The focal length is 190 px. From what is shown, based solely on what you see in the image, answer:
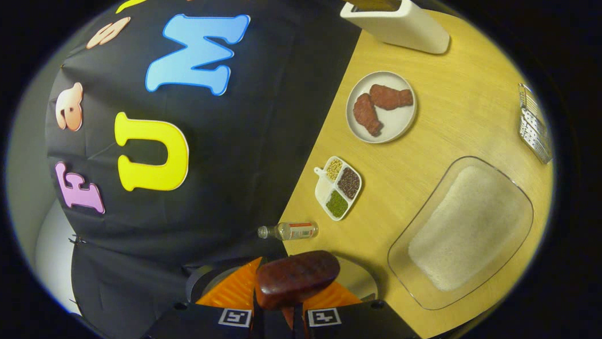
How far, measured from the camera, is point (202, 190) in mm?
674

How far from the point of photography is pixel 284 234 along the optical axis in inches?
22.37

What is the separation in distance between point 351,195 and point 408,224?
0.613ft

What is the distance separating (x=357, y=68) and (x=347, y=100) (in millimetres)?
136

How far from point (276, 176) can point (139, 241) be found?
0.889 m

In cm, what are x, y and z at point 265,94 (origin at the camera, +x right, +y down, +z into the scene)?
(-11.5, -29.8, 58.6)

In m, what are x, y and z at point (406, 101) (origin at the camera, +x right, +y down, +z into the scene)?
(0.239, -0.174, 0.332)

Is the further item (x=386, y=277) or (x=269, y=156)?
(x=269, y=156)

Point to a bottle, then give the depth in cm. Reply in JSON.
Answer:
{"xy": [289, 231], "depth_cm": 56.6}

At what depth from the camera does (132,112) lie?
0.425 meters

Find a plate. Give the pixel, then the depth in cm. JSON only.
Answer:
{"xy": [380, 106], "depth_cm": 40.4}

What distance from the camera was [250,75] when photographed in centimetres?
53.3

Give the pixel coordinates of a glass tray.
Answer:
(463, 229)

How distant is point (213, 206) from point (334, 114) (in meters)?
0.652

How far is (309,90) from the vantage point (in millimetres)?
625

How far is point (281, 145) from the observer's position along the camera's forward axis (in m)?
0.702

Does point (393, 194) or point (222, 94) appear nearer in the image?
point (393, 194)

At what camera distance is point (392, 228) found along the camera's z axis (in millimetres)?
359

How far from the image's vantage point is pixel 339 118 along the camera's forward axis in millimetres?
580

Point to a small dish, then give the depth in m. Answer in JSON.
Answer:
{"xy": [338, 187], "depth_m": 0.529}

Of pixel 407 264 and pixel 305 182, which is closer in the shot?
pixel 407 264
